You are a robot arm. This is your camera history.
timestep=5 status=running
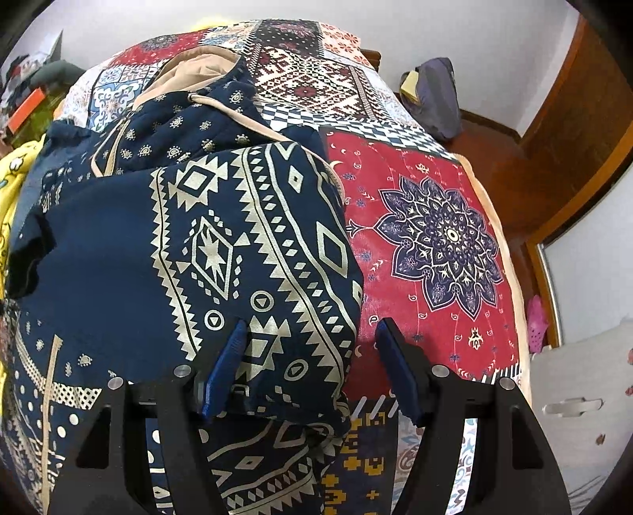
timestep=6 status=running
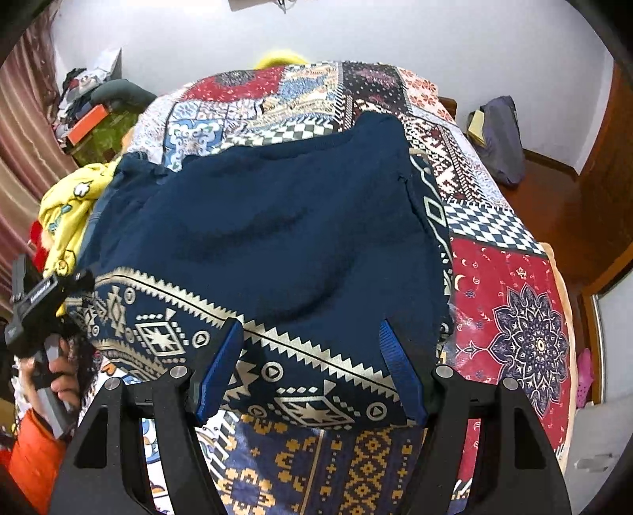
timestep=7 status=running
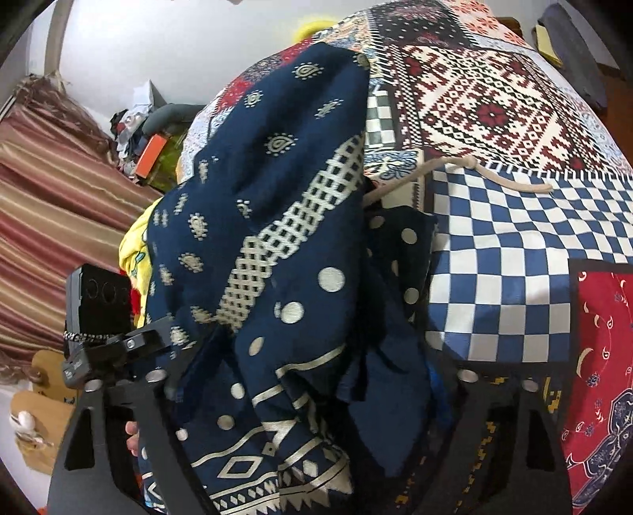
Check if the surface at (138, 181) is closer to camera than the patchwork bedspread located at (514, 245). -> no
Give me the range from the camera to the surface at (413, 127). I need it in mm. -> 203 mm
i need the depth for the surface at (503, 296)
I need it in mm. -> 87 mm
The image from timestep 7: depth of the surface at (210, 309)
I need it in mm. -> 118 mm
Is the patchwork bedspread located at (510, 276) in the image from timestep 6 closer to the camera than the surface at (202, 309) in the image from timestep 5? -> no
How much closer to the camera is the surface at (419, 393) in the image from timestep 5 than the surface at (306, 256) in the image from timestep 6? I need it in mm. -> 72 mm
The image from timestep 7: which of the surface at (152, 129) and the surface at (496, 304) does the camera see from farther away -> the surface at (152, 129)
